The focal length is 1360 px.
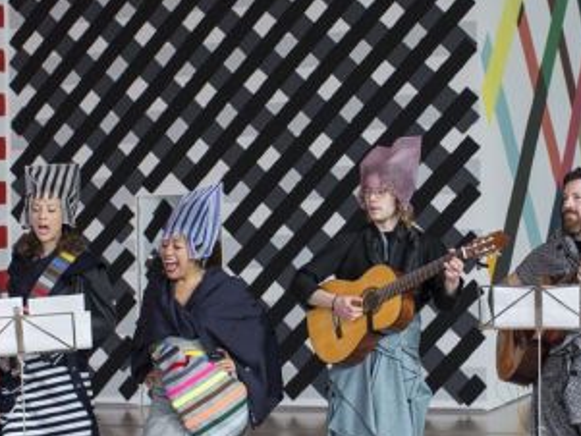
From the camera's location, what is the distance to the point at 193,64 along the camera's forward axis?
8756 millimetres

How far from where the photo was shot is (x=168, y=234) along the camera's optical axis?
4.08 m

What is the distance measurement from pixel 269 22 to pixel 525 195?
2.00m

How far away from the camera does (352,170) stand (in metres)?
8.29

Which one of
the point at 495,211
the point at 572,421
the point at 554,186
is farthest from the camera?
the point at 554,186

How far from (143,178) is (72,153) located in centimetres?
57

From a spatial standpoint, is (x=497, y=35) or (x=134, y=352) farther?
(x=497, y=35)

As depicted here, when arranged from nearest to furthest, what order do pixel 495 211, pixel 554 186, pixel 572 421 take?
pixel 572 421 → pixel 495 211 → pixel 554 186

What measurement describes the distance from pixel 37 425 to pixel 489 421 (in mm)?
4064

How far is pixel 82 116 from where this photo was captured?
9.11m

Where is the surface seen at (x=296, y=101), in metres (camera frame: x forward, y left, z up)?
(8.41, -0.04, 0.72)

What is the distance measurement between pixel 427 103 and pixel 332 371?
13.7 feet

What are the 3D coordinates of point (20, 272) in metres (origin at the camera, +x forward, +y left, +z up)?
(4.14, 0.81, -0.17)

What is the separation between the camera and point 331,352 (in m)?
3.99

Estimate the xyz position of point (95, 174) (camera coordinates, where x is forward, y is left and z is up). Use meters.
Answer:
(9.07, 1.28, 0.29)

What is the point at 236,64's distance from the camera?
8.65 meters

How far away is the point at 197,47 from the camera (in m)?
8.74

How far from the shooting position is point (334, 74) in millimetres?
8332

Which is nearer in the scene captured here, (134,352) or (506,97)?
(134,352)

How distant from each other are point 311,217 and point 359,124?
2.13 ft

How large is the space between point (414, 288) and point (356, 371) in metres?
0.32

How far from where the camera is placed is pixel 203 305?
13.2 feet

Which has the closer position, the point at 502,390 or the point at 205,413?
the point at 205,413
